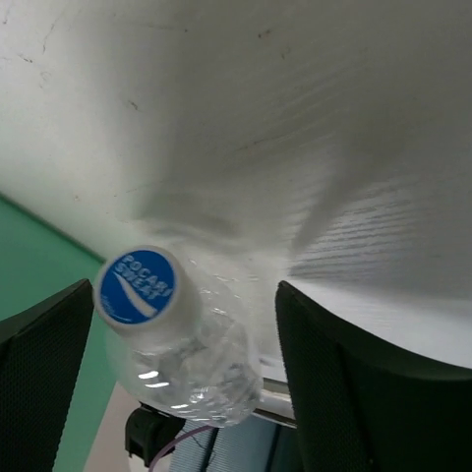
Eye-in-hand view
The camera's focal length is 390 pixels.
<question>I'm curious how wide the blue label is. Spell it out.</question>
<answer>two centimetres</answer>
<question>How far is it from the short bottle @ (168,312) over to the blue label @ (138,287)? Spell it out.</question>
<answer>one centimetre</answer>
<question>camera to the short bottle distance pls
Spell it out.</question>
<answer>eleven centimetres</answer>
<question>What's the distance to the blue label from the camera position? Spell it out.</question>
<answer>eleven centimetres</answer>
